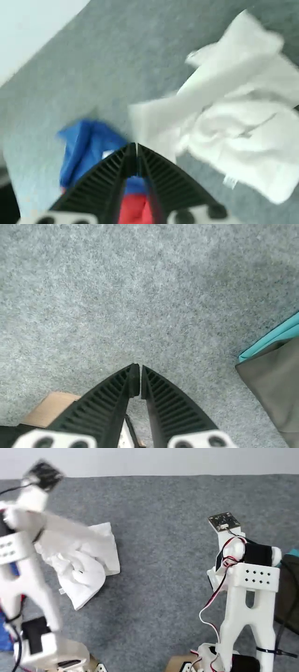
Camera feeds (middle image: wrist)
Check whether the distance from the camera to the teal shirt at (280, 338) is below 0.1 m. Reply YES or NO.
NO.
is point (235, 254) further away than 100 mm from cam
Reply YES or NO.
YES.
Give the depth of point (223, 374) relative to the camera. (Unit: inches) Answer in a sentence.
From the viewpoint of this photo, point (223, 374) is 10.0 in away.
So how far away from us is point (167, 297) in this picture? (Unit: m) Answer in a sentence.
Point (167, 297) appears at a camera distance of 0.221 m.
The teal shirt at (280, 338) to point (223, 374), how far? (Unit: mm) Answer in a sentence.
The estimated distance from point (223, 374) to the teal shirt at (280, 338) is 74 mm.
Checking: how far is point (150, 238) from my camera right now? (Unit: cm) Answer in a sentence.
From the viewpoint of this photo, point (150, 238) is 20.3 cm away.
